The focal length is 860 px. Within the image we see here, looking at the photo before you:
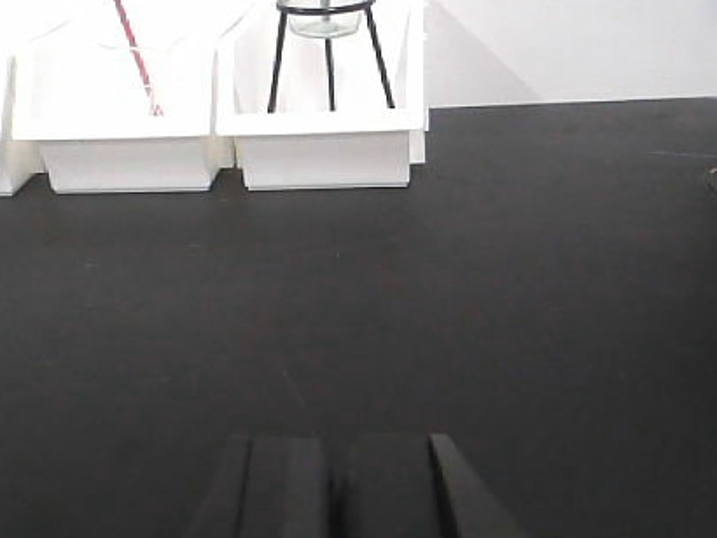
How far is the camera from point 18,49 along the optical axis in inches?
26.75

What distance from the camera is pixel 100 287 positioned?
1.817 feet

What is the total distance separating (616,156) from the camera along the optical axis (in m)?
0.714

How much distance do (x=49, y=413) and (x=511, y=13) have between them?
584 mm

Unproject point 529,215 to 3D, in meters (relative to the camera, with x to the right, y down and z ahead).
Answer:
(0.122, -0.038, 0.622)

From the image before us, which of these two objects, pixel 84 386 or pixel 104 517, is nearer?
pixel 104 517

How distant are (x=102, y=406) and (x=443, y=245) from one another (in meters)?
0.254

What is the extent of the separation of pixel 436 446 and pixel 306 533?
27 millimetres

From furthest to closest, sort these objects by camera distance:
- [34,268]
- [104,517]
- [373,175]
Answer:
[373,175], [34,268], [104,517]

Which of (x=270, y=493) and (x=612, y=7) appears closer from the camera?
(x=270, y=493)

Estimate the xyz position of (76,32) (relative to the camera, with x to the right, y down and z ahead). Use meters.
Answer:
(-0.246, -0.207, 0.754)

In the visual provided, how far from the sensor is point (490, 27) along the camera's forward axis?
0.833 m

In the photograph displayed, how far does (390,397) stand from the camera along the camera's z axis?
43.4 centimetres

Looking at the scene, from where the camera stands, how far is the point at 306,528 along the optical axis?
9.3 centimetres

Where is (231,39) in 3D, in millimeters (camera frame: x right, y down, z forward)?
(-97, -177, 666)

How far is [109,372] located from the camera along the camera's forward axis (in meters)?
0.465

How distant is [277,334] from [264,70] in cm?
32.9

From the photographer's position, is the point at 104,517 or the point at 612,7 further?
the point at 612,7

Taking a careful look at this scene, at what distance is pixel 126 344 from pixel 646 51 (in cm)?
58.8

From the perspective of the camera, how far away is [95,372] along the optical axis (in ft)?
1.529

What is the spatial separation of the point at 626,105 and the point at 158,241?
47.9cm

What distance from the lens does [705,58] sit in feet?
2.738

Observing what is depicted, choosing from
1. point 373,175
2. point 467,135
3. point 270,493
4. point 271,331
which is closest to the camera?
point 270,493
